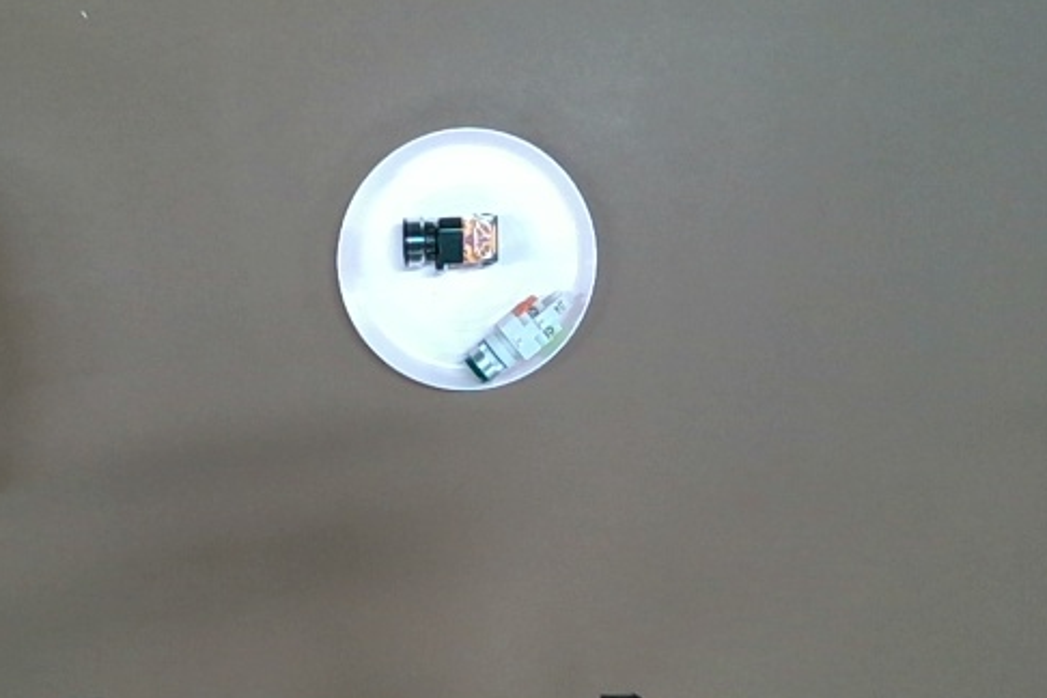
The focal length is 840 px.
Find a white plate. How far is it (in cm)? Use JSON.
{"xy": [419, 315], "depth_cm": 61.6}
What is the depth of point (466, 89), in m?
0.589
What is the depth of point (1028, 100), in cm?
57.7
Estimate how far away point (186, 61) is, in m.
0.592
